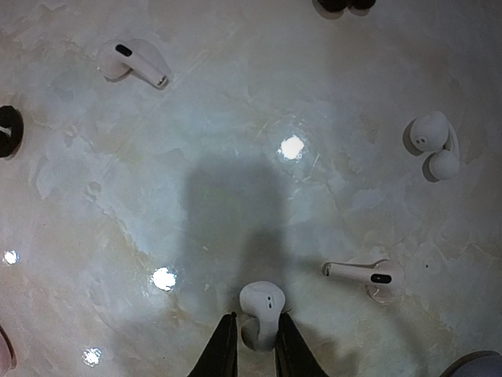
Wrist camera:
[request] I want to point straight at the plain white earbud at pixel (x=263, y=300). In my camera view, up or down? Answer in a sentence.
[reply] It has to go up to point at the plain white earbud at pixel (x=263, y=300).
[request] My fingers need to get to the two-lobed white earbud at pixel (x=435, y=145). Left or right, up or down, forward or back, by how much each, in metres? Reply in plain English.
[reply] Estimate: 0.068 metres to the right, 0.066 metres up and 0.019 metres forward.
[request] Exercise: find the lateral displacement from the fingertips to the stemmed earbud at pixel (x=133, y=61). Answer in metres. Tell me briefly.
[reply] 0.046 metres to the left, roughly.
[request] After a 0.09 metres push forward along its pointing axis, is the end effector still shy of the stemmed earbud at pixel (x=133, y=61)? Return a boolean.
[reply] False
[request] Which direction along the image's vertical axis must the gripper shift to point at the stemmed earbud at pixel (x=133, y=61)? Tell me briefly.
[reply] Needs to go up.
